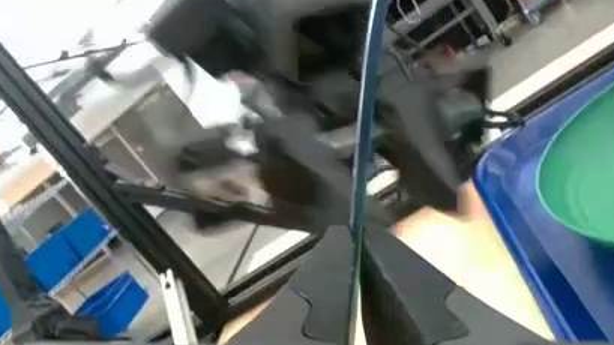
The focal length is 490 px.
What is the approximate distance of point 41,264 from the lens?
333.6 centimetres

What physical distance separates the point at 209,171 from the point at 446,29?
11.783 ft

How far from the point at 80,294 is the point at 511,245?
395.6 cm

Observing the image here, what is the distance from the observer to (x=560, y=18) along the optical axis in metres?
3.31

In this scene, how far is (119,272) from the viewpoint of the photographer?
3927mm

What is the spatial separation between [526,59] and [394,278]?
3409 mm

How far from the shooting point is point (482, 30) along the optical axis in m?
3.52

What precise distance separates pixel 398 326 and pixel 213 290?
0.60 metres

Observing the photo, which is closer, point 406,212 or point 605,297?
point 605,297

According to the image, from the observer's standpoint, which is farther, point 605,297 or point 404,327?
point 605,297

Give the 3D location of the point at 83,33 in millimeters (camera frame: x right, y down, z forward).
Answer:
(-1842, -1144, 3937)

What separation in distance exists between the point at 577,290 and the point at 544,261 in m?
0.04

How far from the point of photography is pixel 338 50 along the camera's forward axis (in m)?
0.27

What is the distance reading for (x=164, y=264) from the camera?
0.62 metres

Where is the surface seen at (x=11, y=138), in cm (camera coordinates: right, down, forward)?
(-223.9, -25.6, 362.4)

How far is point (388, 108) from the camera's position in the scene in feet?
0.86

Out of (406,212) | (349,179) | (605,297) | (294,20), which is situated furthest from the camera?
(406,212)

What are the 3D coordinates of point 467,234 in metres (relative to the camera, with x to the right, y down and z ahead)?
(0.148, 0.057, 0.450)

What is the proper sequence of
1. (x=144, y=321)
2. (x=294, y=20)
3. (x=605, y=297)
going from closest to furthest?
1. (x=294, y=20)
2. (x=605, y=297)
3. (x=144, y=321)

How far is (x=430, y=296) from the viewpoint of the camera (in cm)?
7.1

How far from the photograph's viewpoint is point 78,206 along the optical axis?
376.9cm
